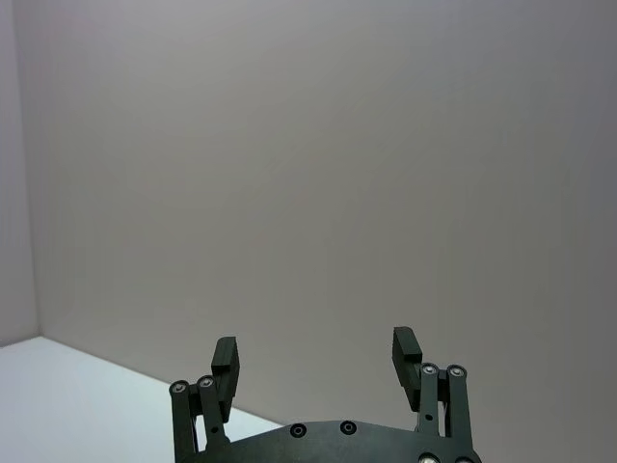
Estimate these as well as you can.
1. What's the camera depth reading for the surface at (x=216, y=107)?
[a] 0.468 metres
[b] 0.310 metres
[c] 0.707 metres
[d] 0.205 metres
a
2. Measure how far the surface at (x=237, y=397) and the surface at (x=574, y=393) are from each other.
[a] 0.379 metres
[b] 0.670 metres
a
3. how far the surface at (x=92, y=173) from the surface at (x=117, y=232)
[a] 0.058 metres
[b] 0.031 metres
[c] 0.110 metres
c
4. Determine whether the surface at (x=92, y=173) or the surface at (x=187, y=229) is closer to the camera.
[a] the surface at (x=187, y=229)
[b] the surface at (x=92, y=173)
a
